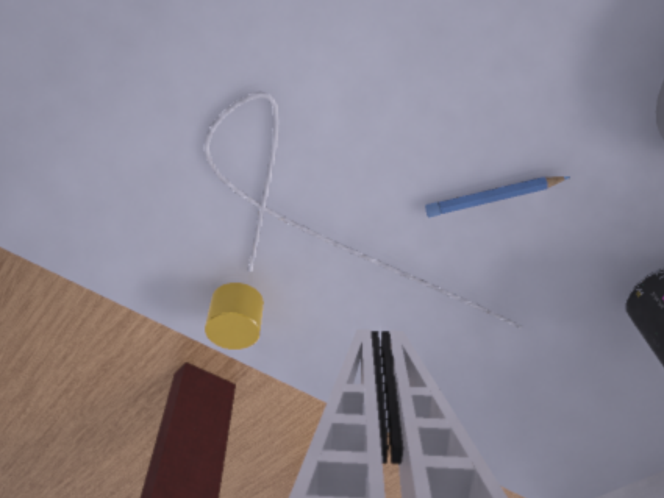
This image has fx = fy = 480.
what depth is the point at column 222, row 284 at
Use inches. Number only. 16.1
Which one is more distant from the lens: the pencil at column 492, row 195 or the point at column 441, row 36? pencil at column 492, row 195
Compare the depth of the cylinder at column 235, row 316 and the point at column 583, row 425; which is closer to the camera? cylinder at column 235, row 316
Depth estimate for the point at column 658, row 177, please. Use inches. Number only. 13.9
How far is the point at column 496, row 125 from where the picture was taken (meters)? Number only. 0.325
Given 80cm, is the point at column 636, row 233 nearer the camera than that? Yes.
